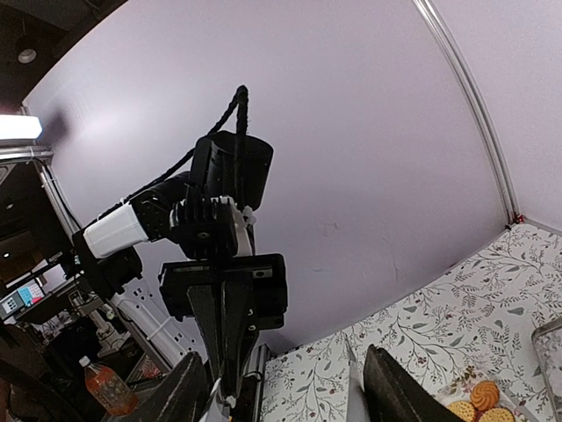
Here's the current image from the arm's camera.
Prompt: distance camera the spot at pixel (x=324, y=201)
A rough figure will do.
Response: 638 millimeters

Prompt: distance camera the spot at pixel (x=397, y=396)
A rough figure will do.
Response: 63 millimeters

Prompt: distance camera the spot at pixel (x=465, y=135)
A rough figure will do.
Response: 601 millimeters

